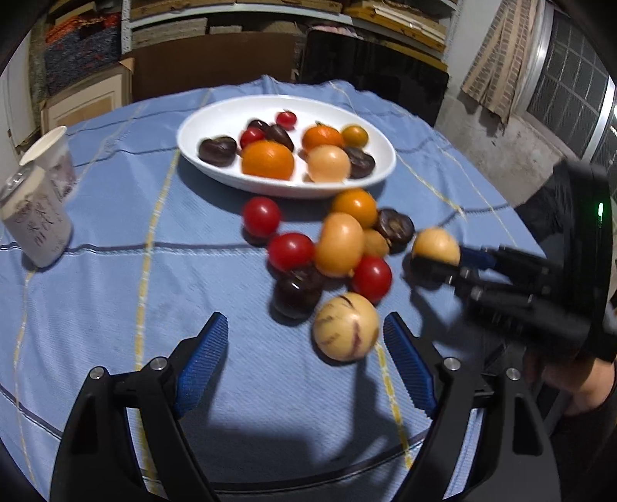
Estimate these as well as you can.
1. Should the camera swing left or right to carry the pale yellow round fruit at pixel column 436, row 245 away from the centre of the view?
left
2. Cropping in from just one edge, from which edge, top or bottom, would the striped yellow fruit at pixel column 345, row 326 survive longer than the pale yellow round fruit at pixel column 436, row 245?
top
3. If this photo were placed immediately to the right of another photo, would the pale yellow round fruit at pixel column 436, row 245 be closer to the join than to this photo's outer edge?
no
